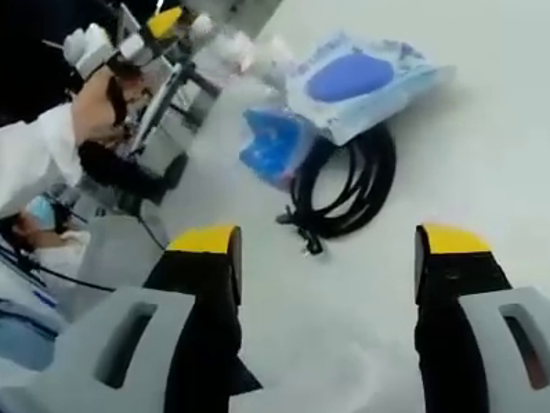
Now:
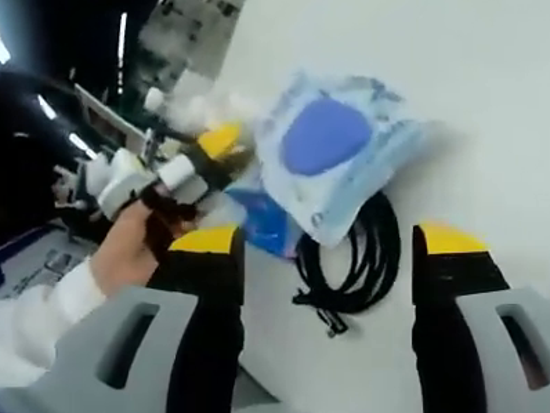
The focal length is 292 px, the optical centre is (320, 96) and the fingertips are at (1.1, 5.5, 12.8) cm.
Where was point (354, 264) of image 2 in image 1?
[346, 188]
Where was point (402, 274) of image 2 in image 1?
[389, 203]
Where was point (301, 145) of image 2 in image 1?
[327, 81]
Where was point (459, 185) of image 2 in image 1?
[458, 128]
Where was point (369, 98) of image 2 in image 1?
[397, 57]
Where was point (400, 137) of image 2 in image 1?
[418, 72]
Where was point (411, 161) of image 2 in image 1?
[425, 93]
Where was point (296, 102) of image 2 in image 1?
[330, 54]
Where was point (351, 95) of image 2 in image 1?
[381, 54]
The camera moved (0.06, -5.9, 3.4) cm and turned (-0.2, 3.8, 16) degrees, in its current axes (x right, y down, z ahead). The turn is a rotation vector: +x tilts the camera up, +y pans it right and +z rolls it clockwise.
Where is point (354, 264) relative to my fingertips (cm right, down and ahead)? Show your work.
Match in image 1: (346, 188)
Lens distortion: too large to triangulate
Depth by eye ≈ 18.7 cm
Right of the camera ≈ 2.4 cm
Down from the camera ≈ 12.2 cm
From the fingertips = (right, down, depth) - fingertips = (2.4, 12.2, 18.7) - (1.1, 5.5, 12.8) = (1.3, 6.7, 5.9) cm
If I closed now, would that point be between the fingertips? no
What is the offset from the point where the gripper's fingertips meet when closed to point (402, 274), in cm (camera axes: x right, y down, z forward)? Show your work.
Match in image 1: (389, 203)
Lens distortion: too large to triangulate
Depth by eye ≈ 16.6 cm
Right of the camera ≈ 5.5 cm
Down from the camera ≈ 12.0 cm
From the fingertips = (right, down, depth) - fingertips = (5.5, 12.0, 16.6) - (1.1, 5.5, 12.8) = (4.4, 6.5, 3.8) cm
If I closed now, would that point be between the fingertips? no
